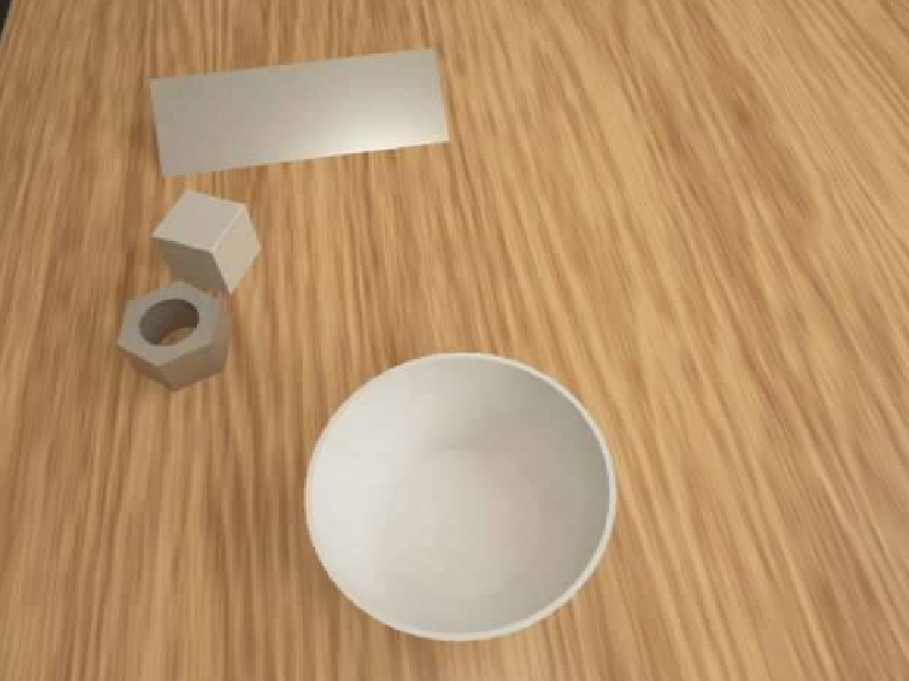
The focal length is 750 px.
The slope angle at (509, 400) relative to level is 60 degrees.
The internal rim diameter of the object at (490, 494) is 10.0 cm.
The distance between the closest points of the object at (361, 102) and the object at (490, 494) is 16.6 cm.
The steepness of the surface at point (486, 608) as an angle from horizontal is 55 degrees.
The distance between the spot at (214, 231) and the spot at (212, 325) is 4.5 cm.
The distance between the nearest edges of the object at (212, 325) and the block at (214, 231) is 1.2 cm.
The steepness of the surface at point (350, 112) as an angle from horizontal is 27 degrees.
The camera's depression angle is 55 degrees.
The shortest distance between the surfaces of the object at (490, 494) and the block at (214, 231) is 10.3 cm.
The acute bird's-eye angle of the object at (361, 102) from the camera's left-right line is 9 degrees.
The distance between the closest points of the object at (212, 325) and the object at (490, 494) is 7.5 cm.
